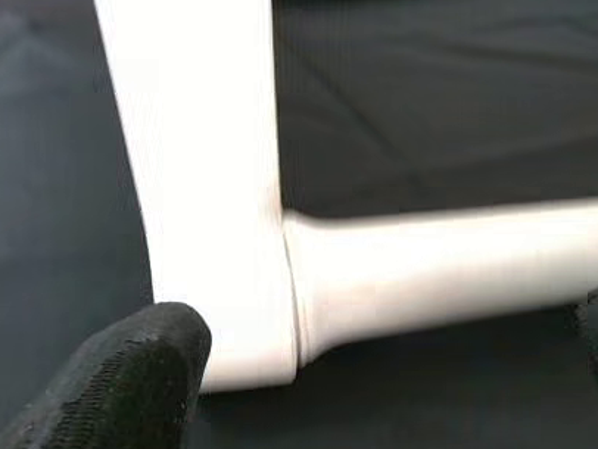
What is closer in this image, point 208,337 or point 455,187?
point 208,337

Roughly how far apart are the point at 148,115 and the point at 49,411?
0.10 meters

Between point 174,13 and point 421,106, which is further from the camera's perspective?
point 421,106

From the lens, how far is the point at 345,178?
0.30 m

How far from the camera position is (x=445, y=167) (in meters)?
0.32

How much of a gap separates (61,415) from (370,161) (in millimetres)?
266

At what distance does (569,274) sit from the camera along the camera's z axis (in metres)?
0.20

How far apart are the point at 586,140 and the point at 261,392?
9.72 inches

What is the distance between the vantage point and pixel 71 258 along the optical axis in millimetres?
262

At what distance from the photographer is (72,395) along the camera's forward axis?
7.0cm

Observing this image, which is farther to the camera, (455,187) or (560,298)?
(455,187)

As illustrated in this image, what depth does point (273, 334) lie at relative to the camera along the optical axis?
0.19 meters

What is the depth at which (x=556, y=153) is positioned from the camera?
324mm

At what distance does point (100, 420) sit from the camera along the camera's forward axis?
2.67 inches

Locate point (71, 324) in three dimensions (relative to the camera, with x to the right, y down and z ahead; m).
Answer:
(-0.085, 0.038, 0.231)

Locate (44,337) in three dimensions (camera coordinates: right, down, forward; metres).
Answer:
(-0.093, 0.042, 0.228)

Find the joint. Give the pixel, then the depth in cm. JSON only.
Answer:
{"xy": [287, 295], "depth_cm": 18.7}

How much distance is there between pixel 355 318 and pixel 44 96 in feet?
0.97
